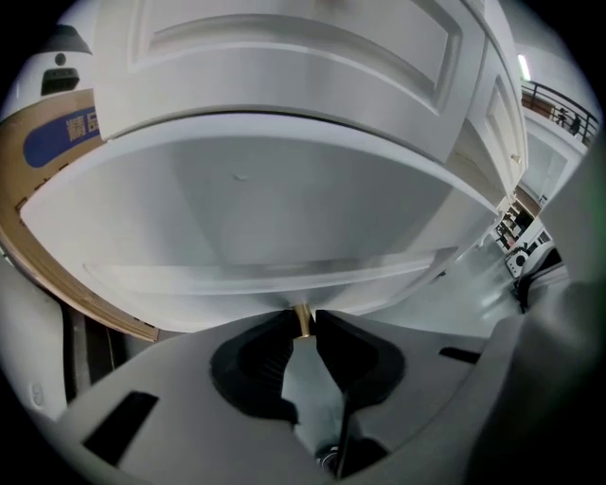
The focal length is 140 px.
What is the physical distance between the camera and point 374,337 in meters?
0.058

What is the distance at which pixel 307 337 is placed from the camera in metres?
0.095

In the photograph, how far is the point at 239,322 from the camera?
0.074 m

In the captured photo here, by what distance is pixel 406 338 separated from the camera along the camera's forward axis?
0.169 ft

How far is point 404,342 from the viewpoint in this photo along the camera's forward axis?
5.0 centimetres
